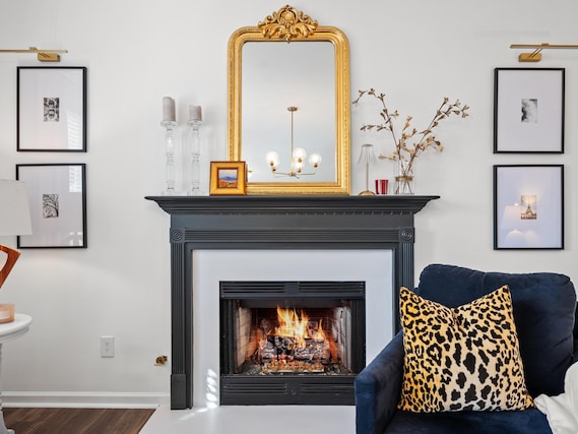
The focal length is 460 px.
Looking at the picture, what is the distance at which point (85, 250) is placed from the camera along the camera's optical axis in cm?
275

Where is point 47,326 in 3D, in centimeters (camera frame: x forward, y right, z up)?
(276, -144, -65)

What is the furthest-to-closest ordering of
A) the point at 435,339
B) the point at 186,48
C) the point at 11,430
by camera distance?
the point at 186,48, the point at 11,430, the point at 435,339

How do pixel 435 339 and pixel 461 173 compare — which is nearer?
pixel 435 339

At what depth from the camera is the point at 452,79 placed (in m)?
2.70

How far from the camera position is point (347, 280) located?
266 centimetres

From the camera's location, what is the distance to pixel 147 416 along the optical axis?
259 cm

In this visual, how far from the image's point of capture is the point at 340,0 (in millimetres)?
2711

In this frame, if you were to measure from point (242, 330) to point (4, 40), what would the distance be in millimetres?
2227

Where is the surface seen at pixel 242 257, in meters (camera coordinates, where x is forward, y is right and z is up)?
(2.68, -0.27, -0.24)

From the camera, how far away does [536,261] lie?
8.92 ft

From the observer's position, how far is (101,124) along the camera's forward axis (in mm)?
2733

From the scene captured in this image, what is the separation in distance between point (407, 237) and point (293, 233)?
653 mm

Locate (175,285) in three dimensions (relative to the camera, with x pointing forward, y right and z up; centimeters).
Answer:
(265, -65, -39)

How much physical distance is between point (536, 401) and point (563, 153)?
1.70m

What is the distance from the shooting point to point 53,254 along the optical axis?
275 centimetres

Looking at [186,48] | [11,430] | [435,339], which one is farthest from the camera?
[186,48]

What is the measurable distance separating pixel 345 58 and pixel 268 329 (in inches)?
65.9

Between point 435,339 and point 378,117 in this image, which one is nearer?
point 435,339

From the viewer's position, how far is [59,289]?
2753 millimetres

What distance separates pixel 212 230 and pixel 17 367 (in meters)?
1.44

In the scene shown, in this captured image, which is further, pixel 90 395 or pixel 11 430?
pixel 90 395

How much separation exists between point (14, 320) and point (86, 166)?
3.12ft
